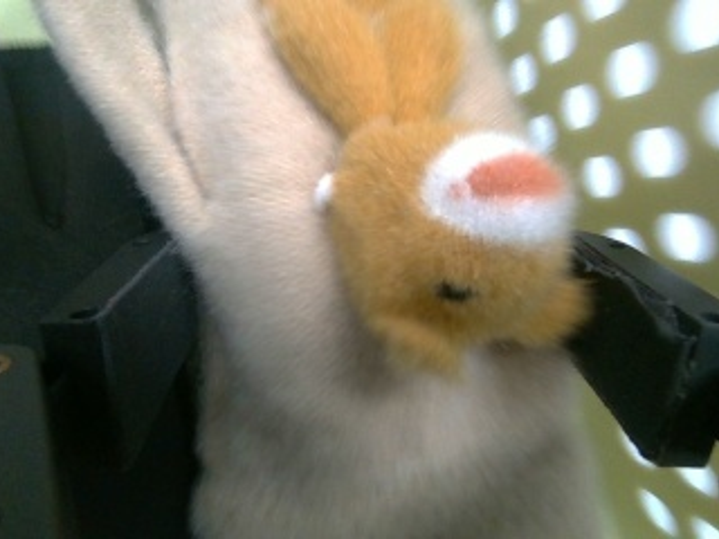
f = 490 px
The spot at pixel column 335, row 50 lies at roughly 69 mm from the camera.
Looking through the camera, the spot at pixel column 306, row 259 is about 69 mm away.
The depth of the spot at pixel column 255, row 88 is 71 mm.
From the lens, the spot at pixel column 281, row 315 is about 70 mm away.
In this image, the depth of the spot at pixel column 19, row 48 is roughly 105 mm.
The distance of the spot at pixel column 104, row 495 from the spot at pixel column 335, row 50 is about 87 mm.
